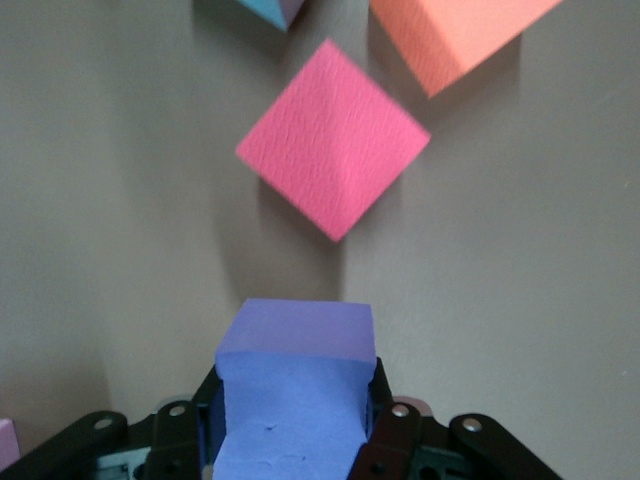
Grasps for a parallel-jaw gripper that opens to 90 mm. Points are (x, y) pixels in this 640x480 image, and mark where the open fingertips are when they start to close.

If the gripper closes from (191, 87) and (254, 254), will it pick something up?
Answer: No

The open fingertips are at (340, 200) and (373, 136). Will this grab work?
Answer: No

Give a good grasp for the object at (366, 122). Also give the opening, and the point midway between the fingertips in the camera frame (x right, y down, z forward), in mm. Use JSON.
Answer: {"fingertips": [[268, 91], [391, 203]], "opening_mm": 82, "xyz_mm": [4, -48, 194]}

